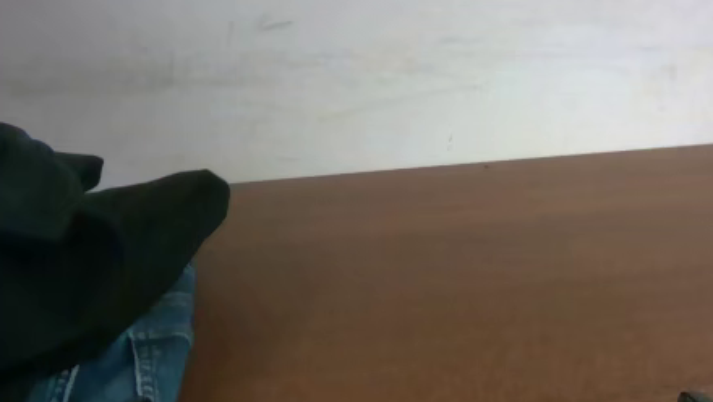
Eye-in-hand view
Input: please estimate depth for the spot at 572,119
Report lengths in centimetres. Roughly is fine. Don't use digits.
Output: sixty-two centimetres
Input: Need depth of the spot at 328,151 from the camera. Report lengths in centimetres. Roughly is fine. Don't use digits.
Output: sixty-two centimetres
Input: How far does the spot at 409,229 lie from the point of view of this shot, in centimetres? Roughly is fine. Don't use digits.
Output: fifty centimetres
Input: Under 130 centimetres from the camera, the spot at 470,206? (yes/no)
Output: yes
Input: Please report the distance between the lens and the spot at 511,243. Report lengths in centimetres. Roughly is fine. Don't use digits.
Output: forty-six centimetres
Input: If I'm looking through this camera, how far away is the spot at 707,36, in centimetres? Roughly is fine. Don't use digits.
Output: fifty-eight centimetres
